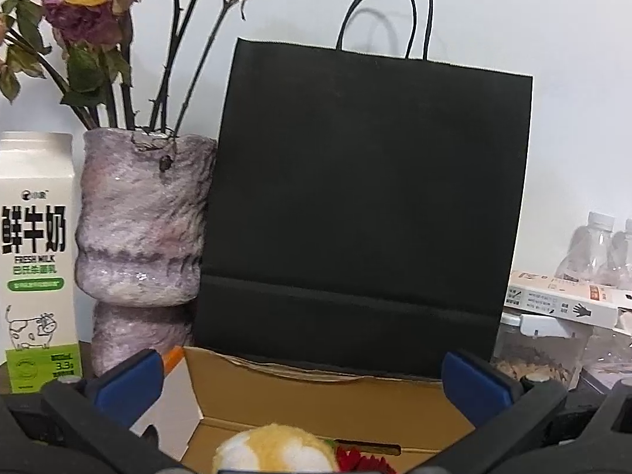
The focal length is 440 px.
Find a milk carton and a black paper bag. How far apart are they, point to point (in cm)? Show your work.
Milk carton: pixel (34, 180), depth ≈ 30.1 cm
Black paper bag: pixel (369, 180), depth ≈ 33.3 cm
Difference across the image ≈ 26.7 cm
Depth difference = 33.3 - 30.1 = 3.2 cm
Distance = sqrt(difference across the image^2 + depth difference^2) = sqrt(26.7^2 + 3.2^2) = 26.9 cm
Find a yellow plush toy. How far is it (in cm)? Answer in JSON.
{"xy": [274, 447], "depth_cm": 17.7}
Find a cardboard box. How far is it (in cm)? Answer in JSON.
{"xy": [541, 294], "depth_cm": 33.9}
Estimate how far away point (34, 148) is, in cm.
31.6
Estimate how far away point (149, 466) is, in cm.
6.2
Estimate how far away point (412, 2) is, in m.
0.404
